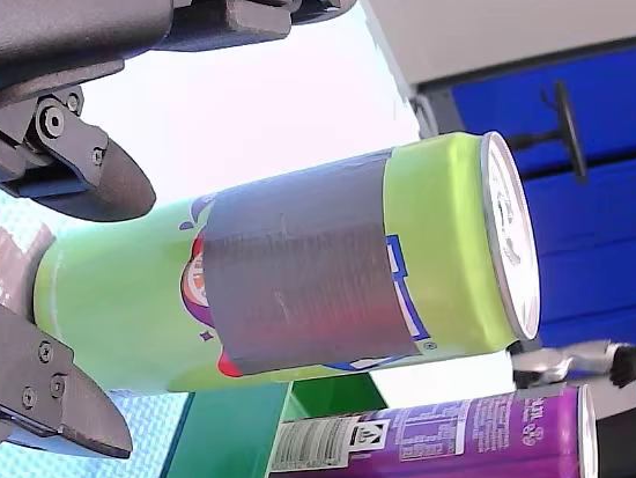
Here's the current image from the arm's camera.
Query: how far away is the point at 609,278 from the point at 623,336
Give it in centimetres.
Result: About 34.5 cm.
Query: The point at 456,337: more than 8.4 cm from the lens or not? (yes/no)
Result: Yes.
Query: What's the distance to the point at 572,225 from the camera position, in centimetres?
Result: About 274.4 cm.
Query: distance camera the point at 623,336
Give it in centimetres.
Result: About 303.8 cm.
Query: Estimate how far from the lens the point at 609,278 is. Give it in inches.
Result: About 112.7 in.
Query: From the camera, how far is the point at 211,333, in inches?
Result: About 7.9 in.
